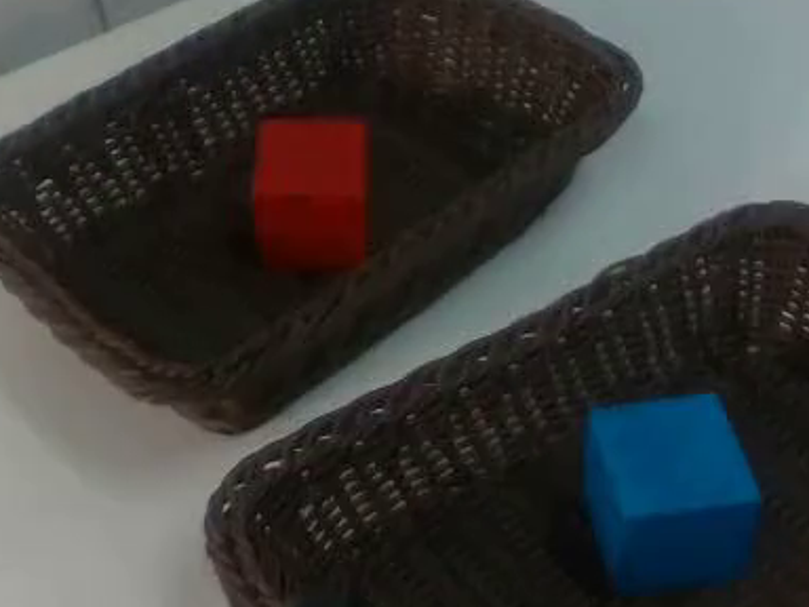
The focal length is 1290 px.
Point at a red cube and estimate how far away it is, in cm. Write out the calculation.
Pixel: (312, 157)
Edges: (310, 119), (310, 268)
Apparent size = 268 − 119 = 149 px
True size ≈ 6.8 cm
Distance from the camera = focal length × true size / apparent size = 1290 × 6.8 / 149 = 58.9 cm
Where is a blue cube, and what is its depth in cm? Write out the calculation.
Pixel: (668, 483)
Edges: (659, 401), (684, 587)
Apparent size = √((684 − 659)² + (587 − 401)²) = 188 px
True size ≈ 6.9 cm
Distance from the camera = focal length × true size / apparent size = 1290 × 6.9 / 188 = 47.3 cm
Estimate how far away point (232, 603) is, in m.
0.432
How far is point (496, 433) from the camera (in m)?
0.509
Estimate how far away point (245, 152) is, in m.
0.661
